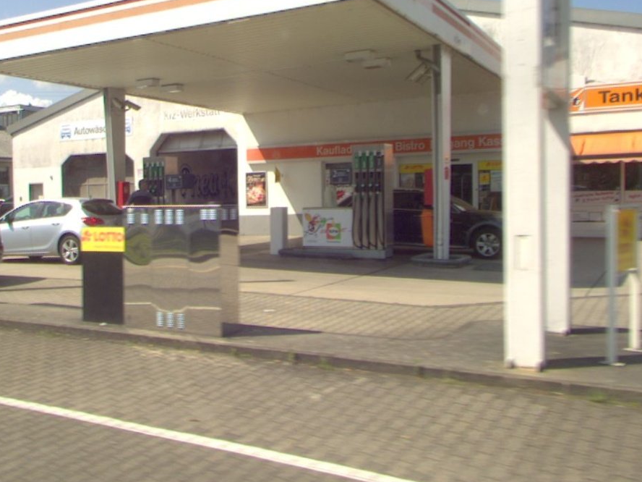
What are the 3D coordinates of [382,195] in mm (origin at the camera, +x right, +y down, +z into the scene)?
(1233, -942, 15368)

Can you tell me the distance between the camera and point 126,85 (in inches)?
706

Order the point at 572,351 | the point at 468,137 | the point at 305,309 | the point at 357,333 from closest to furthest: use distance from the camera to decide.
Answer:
the point at 572,351 < the point at 357,333 < the point at 305,309 < the point at 468,137

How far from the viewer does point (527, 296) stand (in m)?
5.67

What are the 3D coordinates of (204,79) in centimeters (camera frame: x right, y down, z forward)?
(-289, -385, 1727)

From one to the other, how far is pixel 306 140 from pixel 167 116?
598 cm

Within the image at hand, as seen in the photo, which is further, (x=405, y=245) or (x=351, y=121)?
(x=351, y=121)

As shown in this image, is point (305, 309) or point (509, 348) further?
point (305, 309)

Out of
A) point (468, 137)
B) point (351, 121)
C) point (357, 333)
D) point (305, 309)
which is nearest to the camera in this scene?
point (357, 333)

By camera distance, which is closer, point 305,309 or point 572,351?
point 572,351

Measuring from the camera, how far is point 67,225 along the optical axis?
49.8 feet

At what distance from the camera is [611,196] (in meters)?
20.9

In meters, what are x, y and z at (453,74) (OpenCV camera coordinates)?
(3.23, -3.99, 18.25)

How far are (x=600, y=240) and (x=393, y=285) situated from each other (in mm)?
10596

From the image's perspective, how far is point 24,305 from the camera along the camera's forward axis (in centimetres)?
874

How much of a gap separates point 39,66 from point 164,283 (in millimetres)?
5492

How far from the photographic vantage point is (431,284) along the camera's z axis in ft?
39.9

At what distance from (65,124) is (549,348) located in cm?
2690

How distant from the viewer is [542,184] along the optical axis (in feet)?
18.3

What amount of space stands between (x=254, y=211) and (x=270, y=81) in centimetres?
790

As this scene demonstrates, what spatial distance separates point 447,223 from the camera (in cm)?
1505

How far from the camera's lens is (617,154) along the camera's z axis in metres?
19.0

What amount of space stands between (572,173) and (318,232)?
30.5ft
